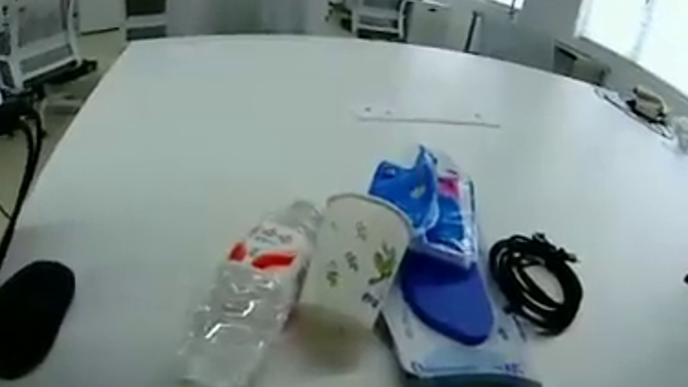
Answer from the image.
Input: Length of the paper cup? Measure in inches. A rough figure will do. Leave out the unit.
Output: 3
Input: How wide must the gripper open to fit around the paper cup? Measure in inches. A rough figure will do. Leave out the unit.
Output: 2
